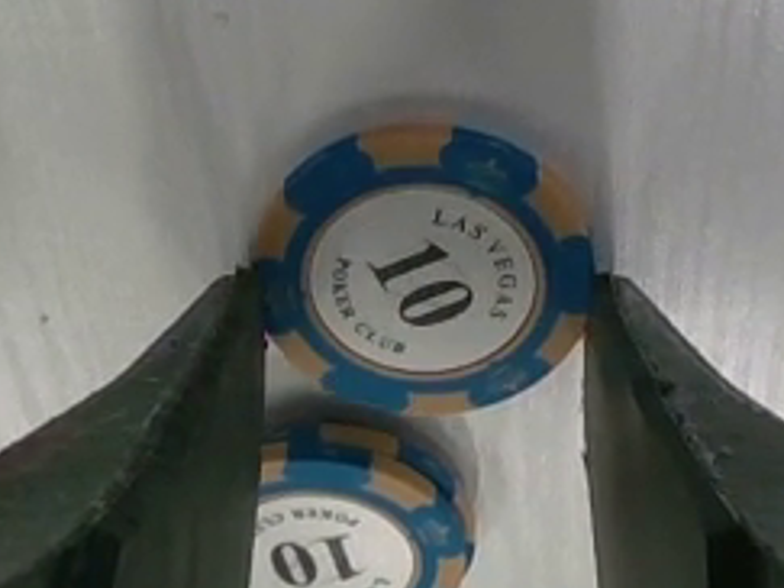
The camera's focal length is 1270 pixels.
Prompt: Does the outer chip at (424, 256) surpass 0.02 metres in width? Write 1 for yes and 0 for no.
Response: 1

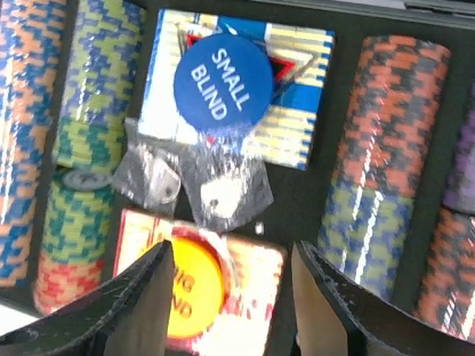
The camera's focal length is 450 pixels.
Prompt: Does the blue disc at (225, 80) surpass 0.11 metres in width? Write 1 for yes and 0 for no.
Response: 0

